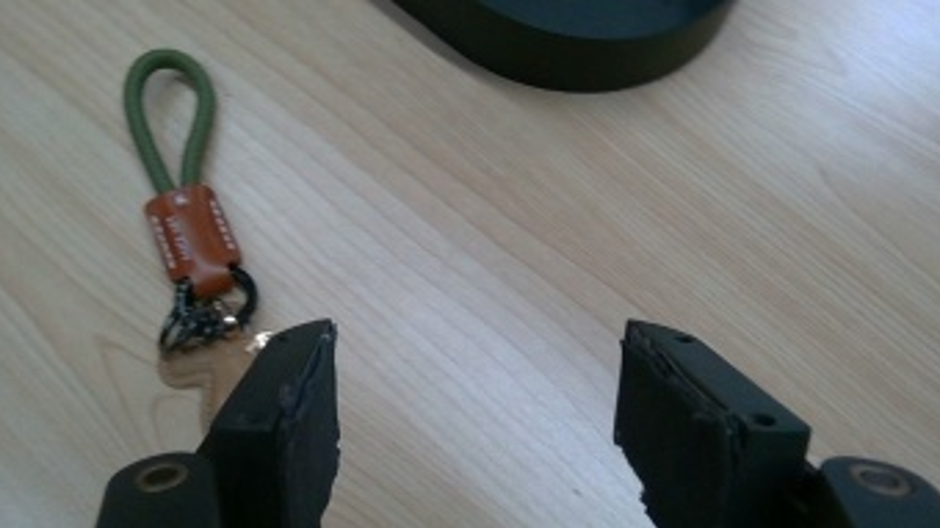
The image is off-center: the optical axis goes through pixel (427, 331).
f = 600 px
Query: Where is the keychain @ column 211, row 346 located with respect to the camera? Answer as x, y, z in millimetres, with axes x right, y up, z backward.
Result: -73, -5, -202
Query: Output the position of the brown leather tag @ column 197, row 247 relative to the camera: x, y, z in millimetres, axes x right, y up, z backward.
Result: -79, 29, -207
